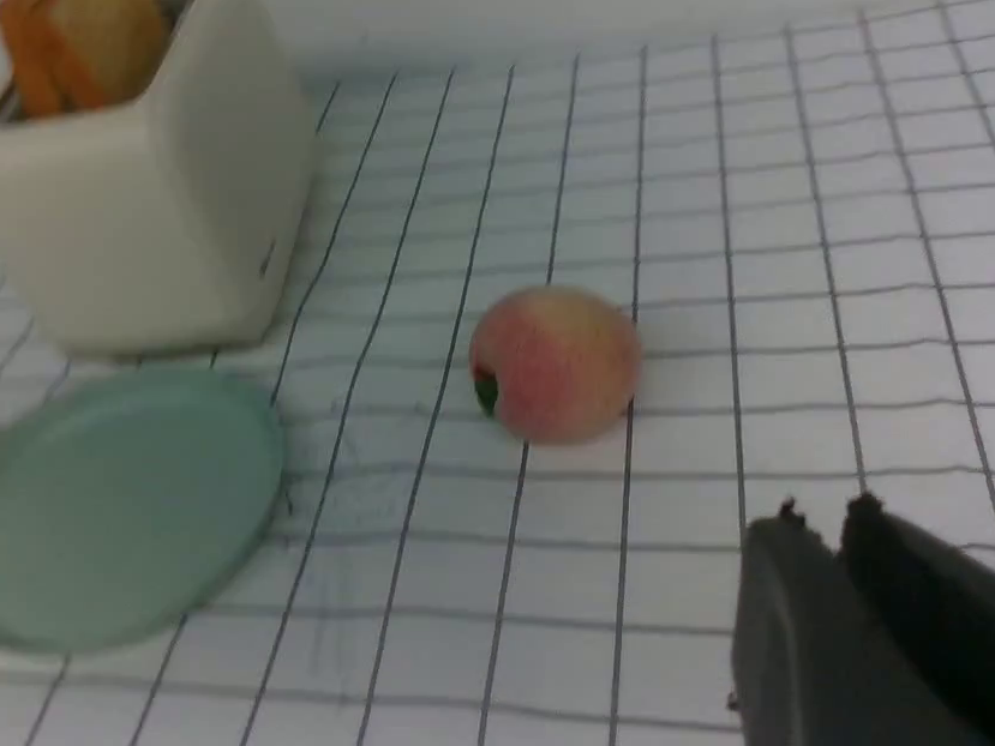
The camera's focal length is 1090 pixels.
When you look at this picture and think about how far things are from the camera, which would you say is nearer, the plate or the peach?
=> the peach
Hey, how wide's the peach? Give it in millimeters.
=> roughly 75 mm
